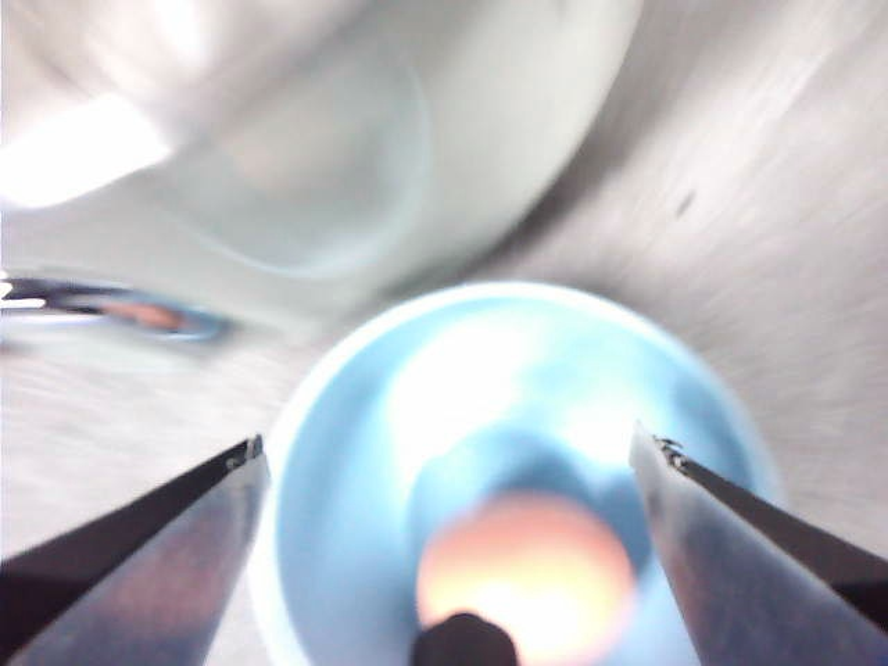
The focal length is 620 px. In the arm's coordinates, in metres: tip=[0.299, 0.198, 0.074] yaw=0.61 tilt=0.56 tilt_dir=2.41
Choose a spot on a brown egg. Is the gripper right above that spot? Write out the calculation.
Brown egg: pixel (529, 562)
Going straight down, the gripper lands at: (478, 448)
Error right in the image ≈ 0.015 m
Error up in the image ≈ -0.026 m
Image right, in the arm's axes = (cos(yaw), sin(yaw)) = (cos(0.61), sin(0.61)) = (0.820, 0.573)
Image up, in the arm's axes = (-sin(yaw), cos(yaw)) = (-0.573, 0.820)
Move = error right · image right + error up · image up = 0.015 · (0.820, 0.573) + (-0.026) · (-0.573, 0.820) = (0.027, -0.013) m
New position = tip + move = (0.299, 0.198) + (0.027, -0.013) = (0.326, 0.185) m
Length of the move = √(0.027² + (-0.013)²) = 0.030 m
Lined up (within 0.02 m)? 0.030 ≥ 0.02, so no
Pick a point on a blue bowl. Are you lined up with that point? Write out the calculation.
Blue bowl: pixel (476, 391)
Going straight down, the gripper lands at: (478, 448)
Error right in the image ≈ -0.001 m
Error up in the image ≈ 0.016 m
Image right, in the arm's axes = (cos(yaw), sin(yaw)) = (cos(0.61), sin(0.61)) = (0.820, 0.573)
Image up, in the arm's axes = (-sin(yaw), cos(yaw)) = (-0.573, 0.820)
Move = error right · image right + error up · image up = -0.001 · (0.820, 0.573) + 0.016 · (-0.573, 0.820) = (-0.010, 0.013) m
New position = tip + move = (0.299, 0.198) + (-0.010, 0.013) = (0.289, 0.211) m
Length of the move = √((-0.010)² + 0.013²) = 0.016 m
Lined up (within 0.02 m)? 0.016 < 0.02, so yes
